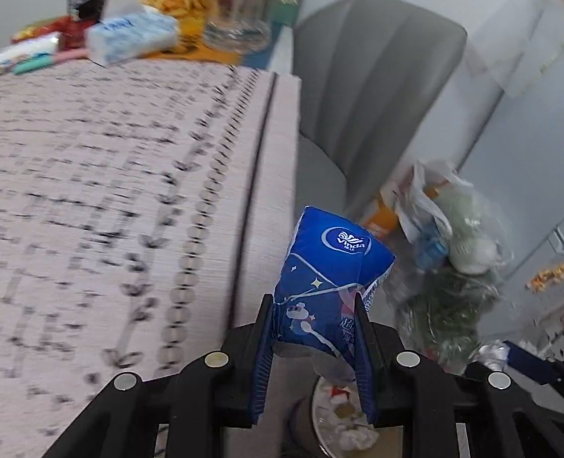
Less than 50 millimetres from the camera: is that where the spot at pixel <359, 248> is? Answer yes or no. No.
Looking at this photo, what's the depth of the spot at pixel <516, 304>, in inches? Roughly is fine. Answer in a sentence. The distance from the camera to the spot at pixel <516, 304> is 31 inches.
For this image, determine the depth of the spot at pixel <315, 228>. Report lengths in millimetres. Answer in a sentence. The z-distance from the camera to the spot at pixel <315, 228> is 134 millimetres.
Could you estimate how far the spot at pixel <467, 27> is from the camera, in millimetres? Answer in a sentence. The camera is separated from the spot at pixel <467, 27> by 651 millimetres.
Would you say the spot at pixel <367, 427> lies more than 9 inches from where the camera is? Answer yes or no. Yes.
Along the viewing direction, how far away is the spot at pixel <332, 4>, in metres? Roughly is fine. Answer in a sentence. The spot at pixel <332, 4> sits 0.66 metres from the camera.
